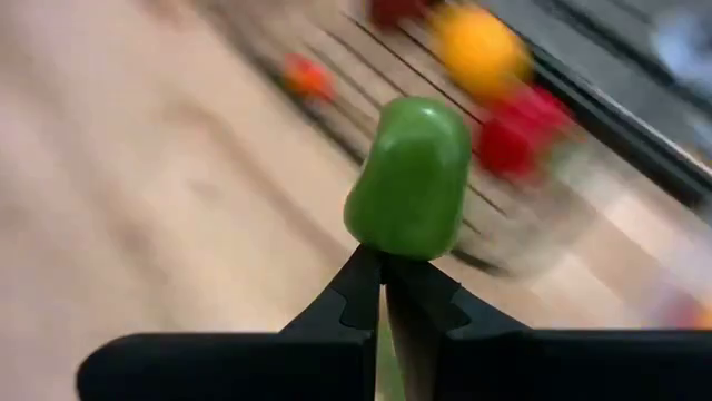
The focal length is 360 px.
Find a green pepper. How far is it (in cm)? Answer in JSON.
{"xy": [406, 196], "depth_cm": 9.0}
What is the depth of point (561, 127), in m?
0.242
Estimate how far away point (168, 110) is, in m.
0.334
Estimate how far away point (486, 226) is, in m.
0.285
